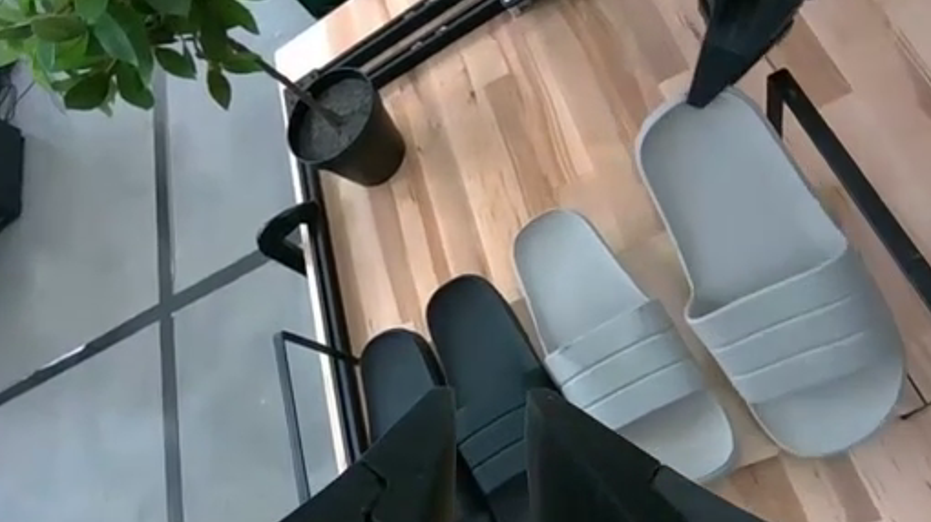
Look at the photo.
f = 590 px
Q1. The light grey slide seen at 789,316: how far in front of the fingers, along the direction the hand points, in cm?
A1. 24.0 cm

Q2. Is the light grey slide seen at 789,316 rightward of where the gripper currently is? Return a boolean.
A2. True

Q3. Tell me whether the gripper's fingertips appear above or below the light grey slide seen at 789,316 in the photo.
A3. Below

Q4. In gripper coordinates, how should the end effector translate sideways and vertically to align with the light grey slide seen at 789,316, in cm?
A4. 19.8 cm to the right and 6.7 cm down

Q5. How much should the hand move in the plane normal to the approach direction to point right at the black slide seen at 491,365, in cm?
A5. 2.8 cm to the right and 16.1 cm down

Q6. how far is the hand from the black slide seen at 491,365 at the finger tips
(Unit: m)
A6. 0.406 m

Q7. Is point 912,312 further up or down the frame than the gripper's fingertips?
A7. Up

